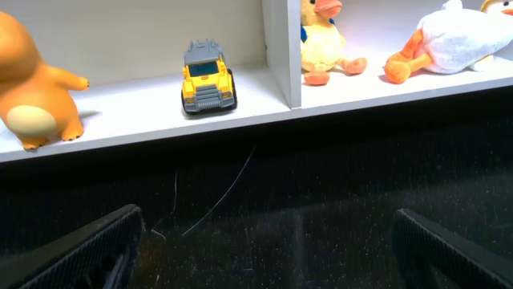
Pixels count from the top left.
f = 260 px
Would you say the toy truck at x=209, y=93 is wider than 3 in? no
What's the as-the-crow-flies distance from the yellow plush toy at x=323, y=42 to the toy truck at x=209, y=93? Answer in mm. Somewhere around 175 mm.
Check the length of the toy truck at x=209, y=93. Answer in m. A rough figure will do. It comes to about 0.08 m.
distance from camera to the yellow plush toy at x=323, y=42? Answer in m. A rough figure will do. It's 0.35 m away.
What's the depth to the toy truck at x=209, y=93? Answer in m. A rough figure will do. Its depth is about 0.29 m.
